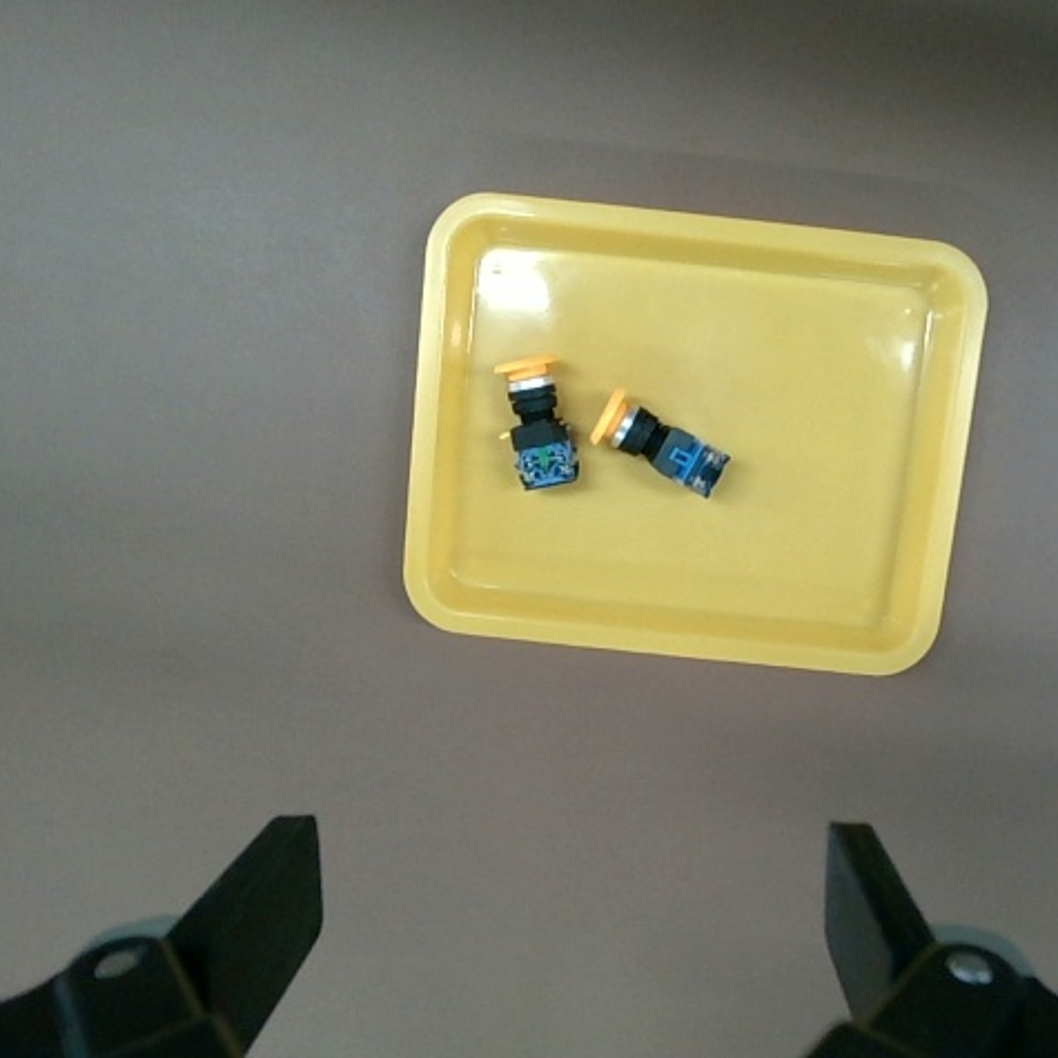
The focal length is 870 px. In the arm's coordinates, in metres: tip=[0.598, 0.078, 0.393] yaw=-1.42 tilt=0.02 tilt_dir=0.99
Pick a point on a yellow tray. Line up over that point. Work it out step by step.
Yellow tray: pixel (856, 502)
Spot straight below the gripper: (626, 557)
Gap right in the picture ≈ 0.149 m
Gap up in the picture ≈ 0.035 m
Picture right, in the arm's axes = (cos(yaw), sin(yaw)) = (cos(-1.42), sin(-1.42)) = (0.150, -0.989)
Picture up, in the arm's axes = (-sin(yaw), cos(yaw)) = (0.989, 0.150)
Move = gap right × picture right + gap up × picture up = 0.149 × (0.150, -0.989) + 0.035 × (0.989, 0.150) = (0.057, -0.142) m
Target = tip + move = (0.598, 0.078) + (0.057, -0.142) = (0.655, -0.064) m
Length of the move = √(0.057² + (-0.142)²) = 0.153 m
Lined up to begin with (within 0.02 m)? 0.153 ≥ 0.02, so no
